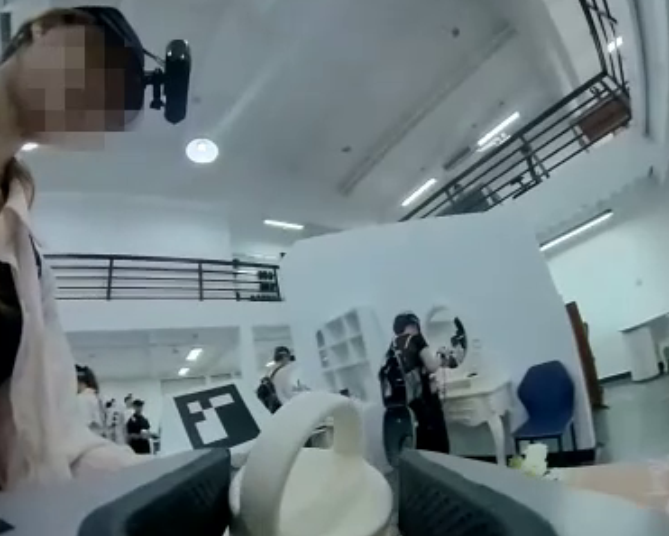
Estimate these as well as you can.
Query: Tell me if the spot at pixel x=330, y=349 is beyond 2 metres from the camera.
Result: yes
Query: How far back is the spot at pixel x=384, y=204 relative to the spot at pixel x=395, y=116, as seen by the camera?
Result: around 2.35 metres
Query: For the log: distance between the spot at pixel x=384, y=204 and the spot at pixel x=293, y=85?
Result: around 4.31 metres
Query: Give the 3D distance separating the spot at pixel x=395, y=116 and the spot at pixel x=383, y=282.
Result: around 4.24 metres
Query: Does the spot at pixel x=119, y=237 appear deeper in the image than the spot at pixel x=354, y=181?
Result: no
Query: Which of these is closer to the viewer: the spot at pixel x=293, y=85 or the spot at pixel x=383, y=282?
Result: the spot at pixel x=383, y=282
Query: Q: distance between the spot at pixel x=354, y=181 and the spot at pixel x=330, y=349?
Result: around 4.75 metres
